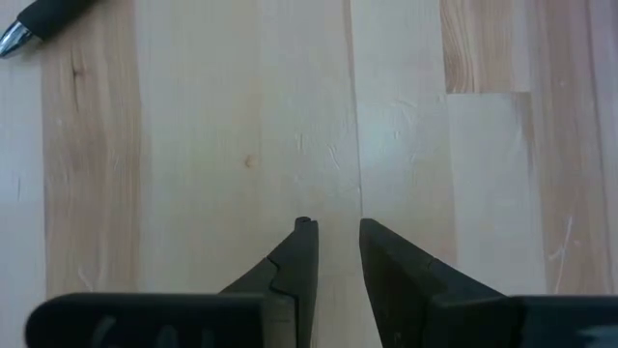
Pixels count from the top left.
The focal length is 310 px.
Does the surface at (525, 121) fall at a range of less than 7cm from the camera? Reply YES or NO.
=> NO
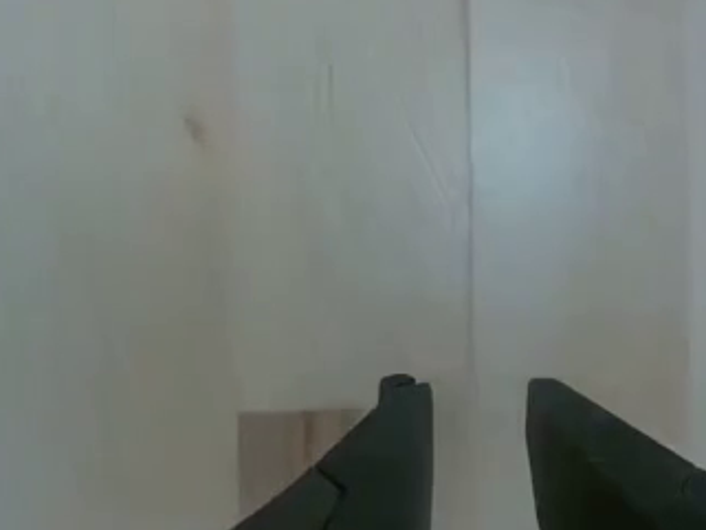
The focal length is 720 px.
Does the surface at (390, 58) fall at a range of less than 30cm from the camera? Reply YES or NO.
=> YES
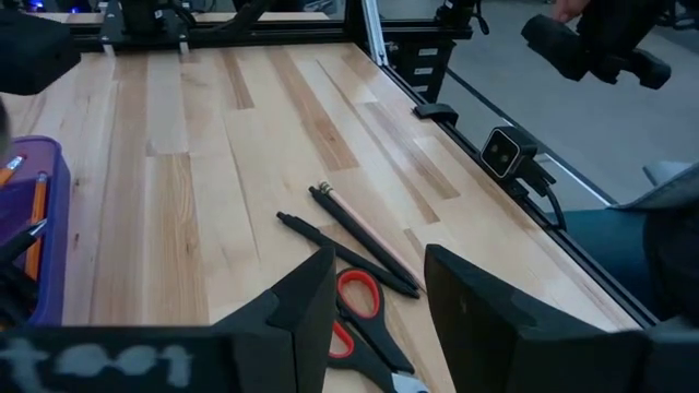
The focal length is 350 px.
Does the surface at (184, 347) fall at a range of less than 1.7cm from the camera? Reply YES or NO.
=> NO
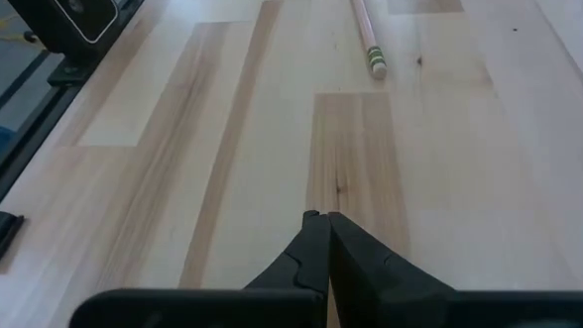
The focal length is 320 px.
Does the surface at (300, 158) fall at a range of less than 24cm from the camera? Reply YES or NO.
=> YES
